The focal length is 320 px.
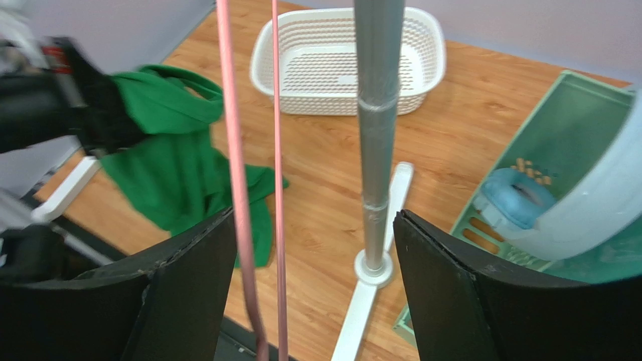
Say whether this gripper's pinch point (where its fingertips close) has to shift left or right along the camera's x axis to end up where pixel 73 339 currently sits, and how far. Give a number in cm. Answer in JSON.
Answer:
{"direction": "left", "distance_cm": 4.1}

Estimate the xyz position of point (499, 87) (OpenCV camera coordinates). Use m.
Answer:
(0.364, -0.183, 0.639)

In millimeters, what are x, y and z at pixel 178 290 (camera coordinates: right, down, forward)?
(-37, 30, 86)

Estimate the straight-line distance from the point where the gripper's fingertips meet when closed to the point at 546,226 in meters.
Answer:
0.233

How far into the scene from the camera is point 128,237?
22.46 inches

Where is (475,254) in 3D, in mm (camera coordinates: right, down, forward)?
(44, 21, 90)

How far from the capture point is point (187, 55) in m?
0.789

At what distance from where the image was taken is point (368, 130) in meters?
0.180

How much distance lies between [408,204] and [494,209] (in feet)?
0.628

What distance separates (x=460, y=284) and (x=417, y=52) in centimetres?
69.4

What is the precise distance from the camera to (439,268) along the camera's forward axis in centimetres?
9.3

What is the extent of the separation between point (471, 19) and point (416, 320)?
72.9 centimetres

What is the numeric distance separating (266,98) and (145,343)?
2.168 ft

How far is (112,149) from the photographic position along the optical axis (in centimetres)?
29.3

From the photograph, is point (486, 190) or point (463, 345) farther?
point (486, 190)

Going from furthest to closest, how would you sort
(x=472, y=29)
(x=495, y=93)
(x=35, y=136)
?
(x=472, y=29) → (x=495, y=93) → (x=35, y=136)

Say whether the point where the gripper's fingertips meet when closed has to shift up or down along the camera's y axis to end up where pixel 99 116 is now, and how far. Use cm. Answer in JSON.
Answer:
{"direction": "up", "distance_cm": 7.3}

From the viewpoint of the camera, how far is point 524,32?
0.638 m

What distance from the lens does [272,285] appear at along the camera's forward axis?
50.4 cm

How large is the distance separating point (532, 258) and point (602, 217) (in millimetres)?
153

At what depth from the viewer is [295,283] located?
501mm

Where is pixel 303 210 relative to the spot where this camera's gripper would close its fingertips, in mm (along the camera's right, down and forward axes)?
(-22, 37, 409)

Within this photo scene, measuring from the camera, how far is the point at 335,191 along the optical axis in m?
0.569

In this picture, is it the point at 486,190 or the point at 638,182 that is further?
the point at 486,190

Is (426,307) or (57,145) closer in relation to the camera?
(426,307)

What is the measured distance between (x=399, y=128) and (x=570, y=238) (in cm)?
38.6

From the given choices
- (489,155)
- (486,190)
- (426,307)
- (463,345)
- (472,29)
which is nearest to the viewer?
(463,345)
